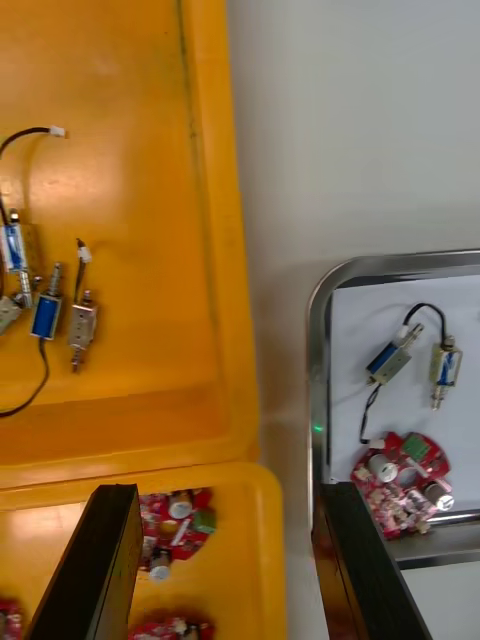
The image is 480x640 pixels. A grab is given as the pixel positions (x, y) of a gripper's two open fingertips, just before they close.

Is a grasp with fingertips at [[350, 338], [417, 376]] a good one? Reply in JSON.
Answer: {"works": true}

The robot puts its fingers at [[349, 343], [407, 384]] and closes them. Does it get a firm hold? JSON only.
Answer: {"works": true}

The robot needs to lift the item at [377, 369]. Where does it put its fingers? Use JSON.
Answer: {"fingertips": [[364, 345], [404, 369]]}

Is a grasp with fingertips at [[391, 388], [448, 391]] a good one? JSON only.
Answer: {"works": false, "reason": "slips"}

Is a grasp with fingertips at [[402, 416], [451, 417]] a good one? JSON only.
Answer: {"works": false, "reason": "misses"}

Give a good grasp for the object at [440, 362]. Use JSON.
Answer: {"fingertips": [[414, 367], [464, 371]]}

